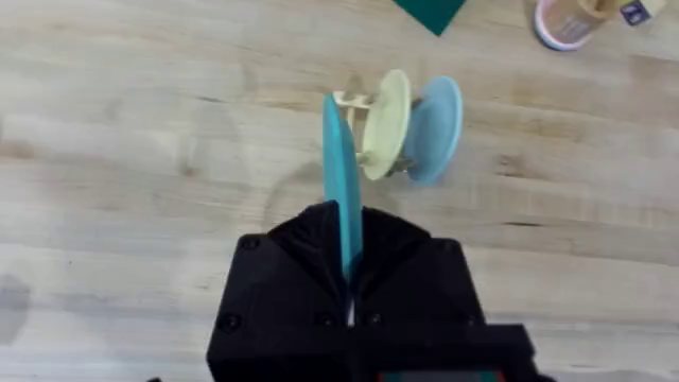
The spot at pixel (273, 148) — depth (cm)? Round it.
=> 45 cm
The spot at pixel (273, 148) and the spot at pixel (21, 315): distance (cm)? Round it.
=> 32 cm
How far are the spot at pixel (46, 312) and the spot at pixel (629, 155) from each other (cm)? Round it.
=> 72 cm
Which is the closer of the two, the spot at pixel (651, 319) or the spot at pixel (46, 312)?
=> the spot at pixel (46, 312)
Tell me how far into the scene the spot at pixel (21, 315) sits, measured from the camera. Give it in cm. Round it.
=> 41 cm
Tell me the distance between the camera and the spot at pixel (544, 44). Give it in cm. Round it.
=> 49 cm
